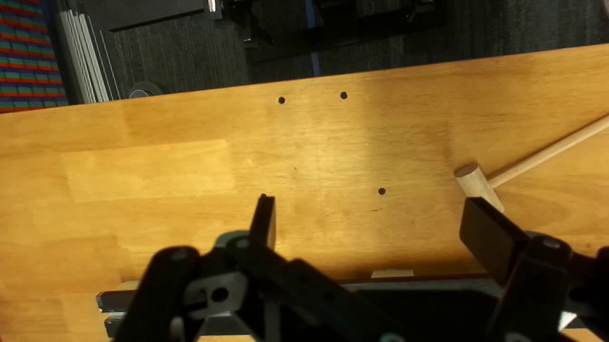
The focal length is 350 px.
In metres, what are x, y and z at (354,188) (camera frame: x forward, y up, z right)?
(0.459, -0.020, 0.063)

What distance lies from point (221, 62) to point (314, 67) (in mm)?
334

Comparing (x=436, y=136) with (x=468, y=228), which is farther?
(x=436, y=136)

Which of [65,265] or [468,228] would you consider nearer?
[468,228]

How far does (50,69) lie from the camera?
1110 mm

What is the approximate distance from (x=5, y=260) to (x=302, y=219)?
20.15 inches

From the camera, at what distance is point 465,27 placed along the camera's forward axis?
42.77 inches

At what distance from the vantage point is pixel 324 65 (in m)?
1.177

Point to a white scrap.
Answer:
[567, 320]

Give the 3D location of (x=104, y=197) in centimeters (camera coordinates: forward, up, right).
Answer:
(52.6, -3.7, -30.4)

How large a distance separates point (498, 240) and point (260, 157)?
0.369 meters

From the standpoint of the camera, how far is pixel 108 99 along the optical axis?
4.184ft

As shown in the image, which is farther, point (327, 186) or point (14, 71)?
point (14, 71)

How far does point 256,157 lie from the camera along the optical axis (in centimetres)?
47.3

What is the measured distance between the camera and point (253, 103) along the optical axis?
459mm

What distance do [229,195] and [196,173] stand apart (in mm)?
56

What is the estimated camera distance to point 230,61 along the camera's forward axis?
48.16 inches

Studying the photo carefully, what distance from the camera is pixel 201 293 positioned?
0.110m
